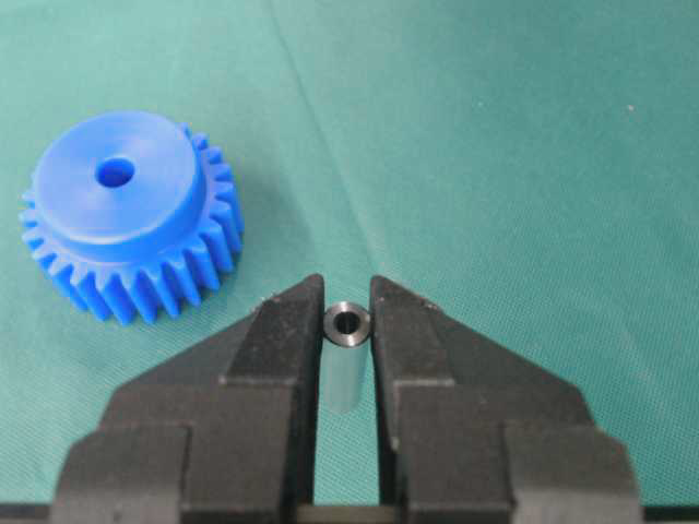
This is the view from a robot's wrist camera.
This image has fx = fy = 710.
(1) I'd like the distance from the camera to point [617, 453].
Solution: The estimated depth of point [617, 453] from the camera is 0.080 m.
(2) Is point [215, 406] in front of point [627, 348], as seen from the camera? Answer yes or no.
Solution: Yes.
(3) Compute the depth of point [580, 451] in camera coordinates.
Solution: The z-distance from the camera to point [580, 451] is 0.081 m.
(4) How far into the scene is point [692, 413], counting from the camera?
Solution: In this image, the depth of point [692, 413] is roughly 0.251 m.
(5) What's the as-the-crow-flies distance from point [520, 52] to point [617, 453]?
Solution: The distance separating point [520, 52] and point [617, 453] is roughly 0.293 m.
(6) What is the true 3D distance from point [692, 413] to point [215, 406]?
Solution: The vector from point [692, 413] to point [215, 406] has a length of 0.217 m.
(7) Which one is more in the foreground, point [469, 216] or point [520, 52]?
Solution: In the comparison between point [469, 216] and point [520, 52], the closer to the camera is point [469, 216].
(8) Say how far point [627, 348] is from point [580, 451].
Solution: Measured in 3D, the distance from point [627, 348] to point [580, 451] is 0.199 m.
